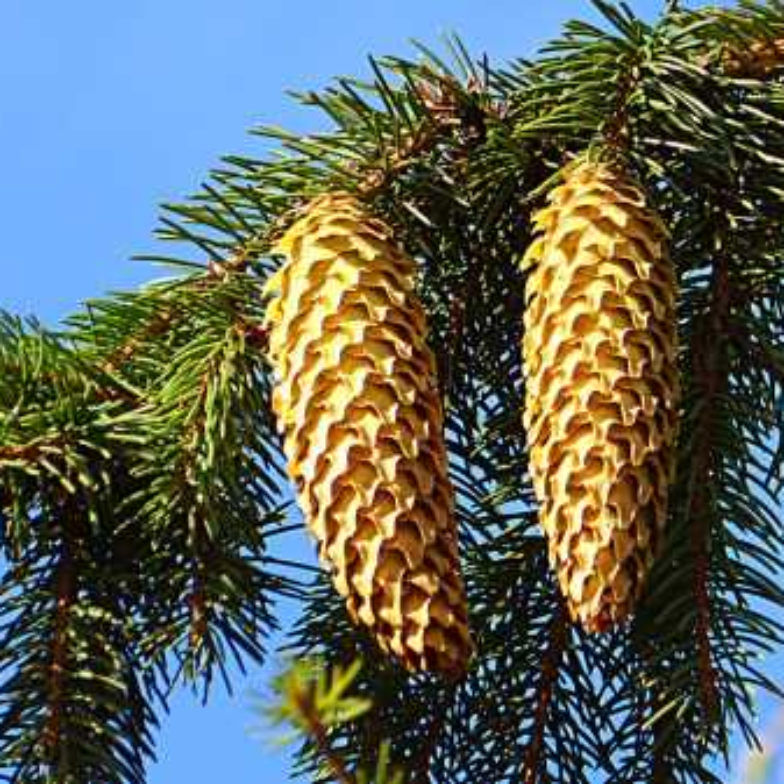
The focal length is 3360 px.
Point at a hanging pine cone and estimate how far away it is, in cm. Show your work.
Location: (366, 431)
Endpoints: (319, 198), (422, 668)
Size in the image = √((422 − 319)² + (668 − 198)²) = 481 px
Real size ≈ 12.0 cm
Depth = focal length × real size / size in the image = 3360 × 12.0 / 481 = 83.8 cm
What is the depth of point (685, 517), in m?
0.915
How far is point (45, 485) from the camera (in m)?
0.900
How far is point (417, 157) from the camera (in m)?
0.921
